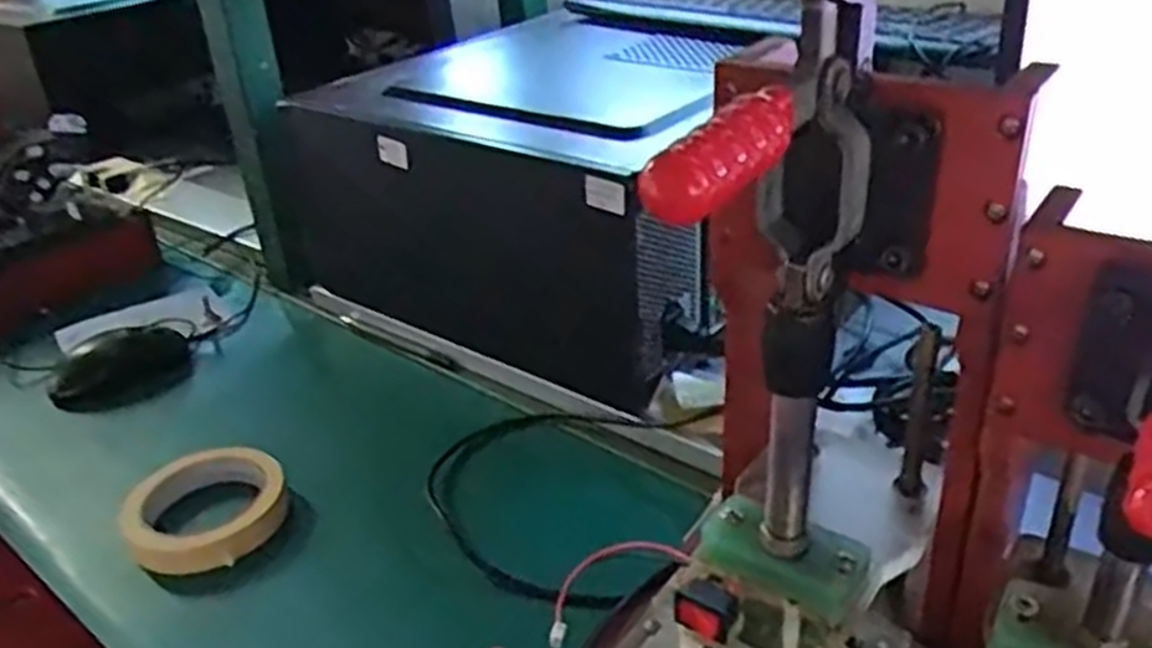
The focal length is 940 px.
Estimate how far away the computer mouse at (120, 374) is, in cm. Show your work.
Edges: (47, 391), (193, 353)
True size ~ 12.8 cm
Size in pixels = sqrt((193 - 47)**2 + (391 - 353)**2) = 151 px
Distance from the camera = focal length * true size / size in pixels = 940 * 12.8 / 151 = 79.7 cm
